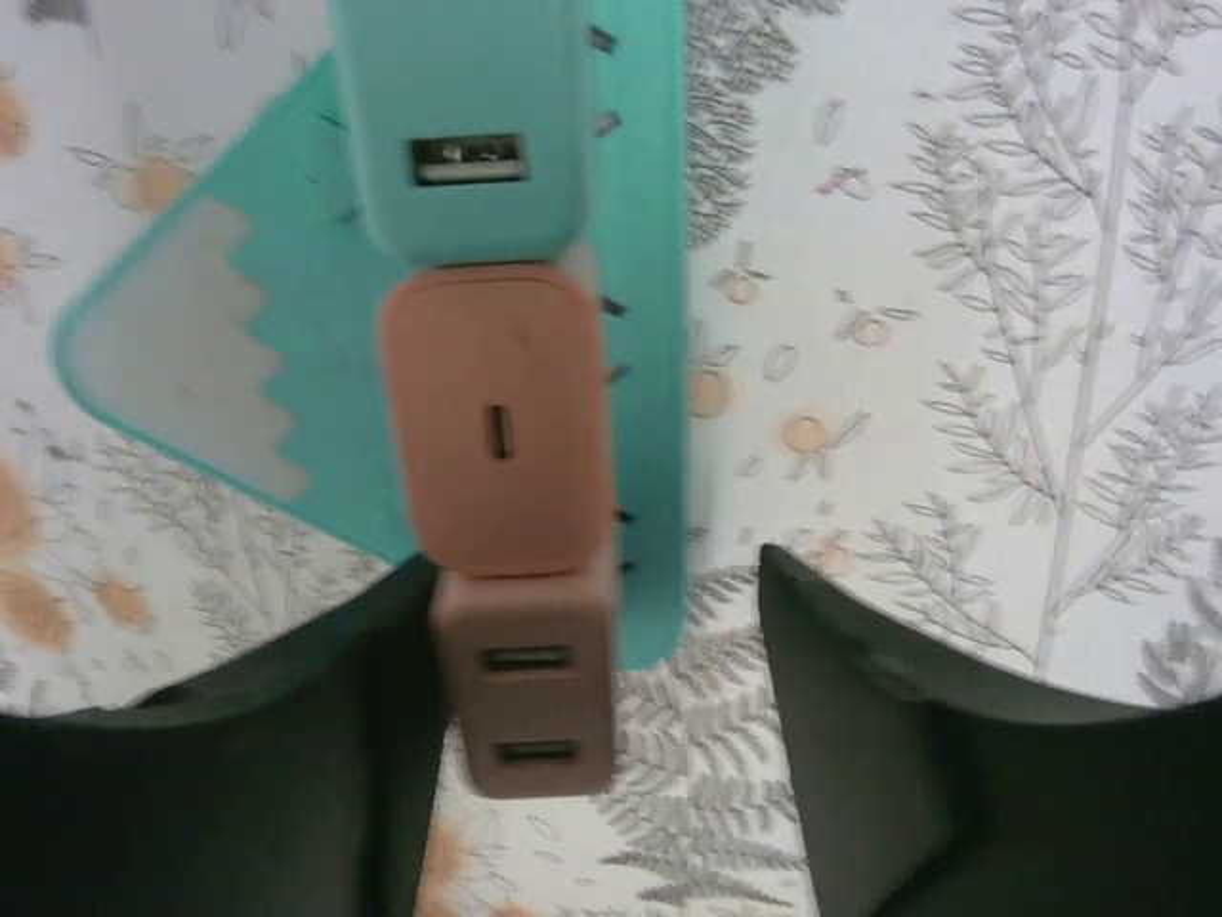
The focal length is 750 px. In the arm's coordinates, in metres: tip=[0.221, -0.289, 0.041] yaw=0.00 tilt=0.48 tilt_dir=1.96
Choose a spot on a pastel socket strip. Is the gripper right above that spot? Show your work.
Pastel socket strip: at (222, 344)
Going straight down, the gripper lands at: (610, 554)
Gap right in the image ≈ -0.069 m
Gap up in the image ≈ 0.043 m
Image right, in the arm's axes = (cos(yaw), sin(yaw)) = (cos(0.00), sin(0.00)) = (1.000, 0.000)
Image up, in the arm's axes = (-sin(yaw), cos(yaw)) = (0.000, 1.000)
Move = gap right · image right + gap up · image up = -0.069 · (1.000, 0.000) + 0.043 · (0.000, 1.000) = (-0.069, 0.043) m
New position = tip + move = (0.221, -0.289) + (-0.069, 0.043) = (0.152, -0.246) m
Length of the move = √((-0.069)² + 0.043²) = 0.081 m
Lined up (within 0.02 m)? 0.081 ≥ 0.02, so no
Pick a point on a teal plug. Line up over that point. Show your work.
Teal plug: at (468, 96)
Going straight down, the gripper lands at: (610, 554)
Gap right in the image ≈ -0.005 m
Gap up in the image ≈ 0.081 m
Image right, in the arm's axes = (cos(yaw), sin(yaw)) = (cos(0.00), sin(0.00)) = (1.000, 0.000)
Image up, in the arm's axes = (-sin(yaw), cos(yaw)) = (0.000, 1.000)
Move = gap right · image right + gap up · image up = -0.005 · (1.000, 0.000) + 0.081 · (0.000, 1.000) = (-0.005, 0.081) m
New position = tip + move = (0.221, -0.289) + (-0.005, 0.081) = (0.216, -0.208) m
Length of the move = √((-0.005)² + 0.081²) = 0.081 m
Lined up already (within 0.02 m)? 0.081 ≥ 0.02, so no
